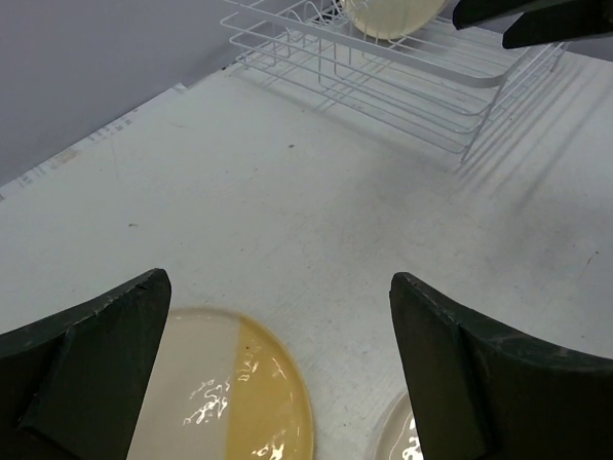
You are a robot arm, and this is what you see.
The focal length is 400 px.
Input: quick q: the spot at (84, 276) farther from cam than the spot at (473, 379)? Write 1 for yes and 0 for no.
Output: 1
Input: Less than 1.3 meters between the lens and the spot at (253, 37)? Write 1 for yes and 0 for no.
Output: 1
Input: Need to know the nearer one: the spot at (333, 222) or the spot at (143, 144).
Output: spot at (333, 222)
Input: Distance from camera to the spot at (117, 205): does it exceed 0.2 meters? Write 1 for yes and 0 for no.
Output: 1
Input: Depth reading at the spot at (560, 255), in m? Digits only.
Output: 0.367
